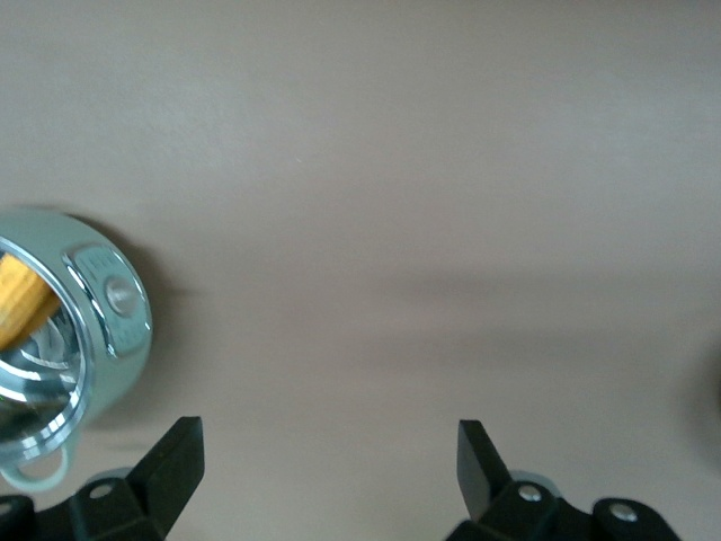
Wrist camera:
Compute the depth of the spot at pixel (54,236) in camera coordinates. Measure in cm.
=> around 41.8cm
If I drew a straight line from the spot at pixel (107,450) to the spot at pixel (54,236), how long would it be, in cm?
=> around 30.3cm
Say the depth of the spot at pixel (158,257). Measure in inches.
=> around 20.2in
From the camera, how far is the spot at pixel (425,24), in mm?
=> around 468mm
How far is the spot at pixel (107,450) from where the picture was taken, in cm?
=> around 56.0cm
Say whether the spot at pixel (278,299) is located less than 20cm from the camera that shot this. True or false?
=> false
